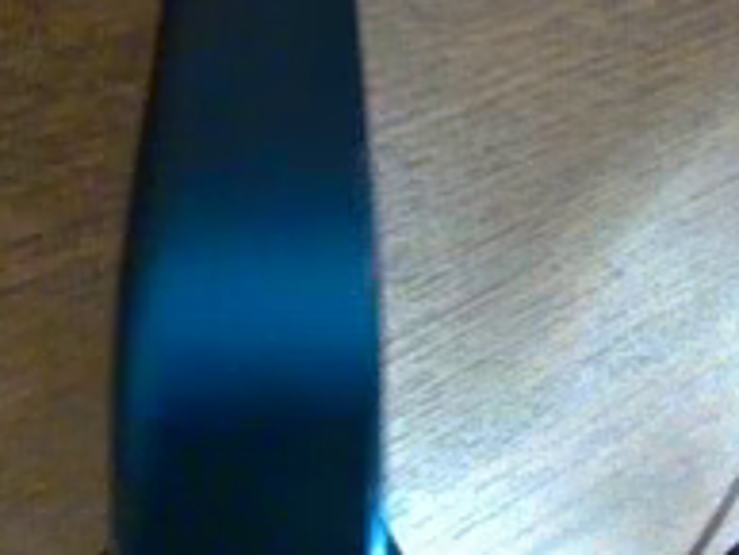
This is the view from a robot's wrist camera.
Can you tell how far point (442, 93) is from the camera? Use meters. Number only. 0.136
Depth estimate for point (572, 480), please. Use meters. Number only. 0.206
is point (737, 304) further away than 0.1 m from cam yes
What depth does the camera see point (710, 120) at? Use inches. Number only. 6.8
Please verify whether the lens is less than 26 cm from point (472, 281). yes
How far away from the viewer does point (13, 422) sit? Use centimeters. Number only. 12.4
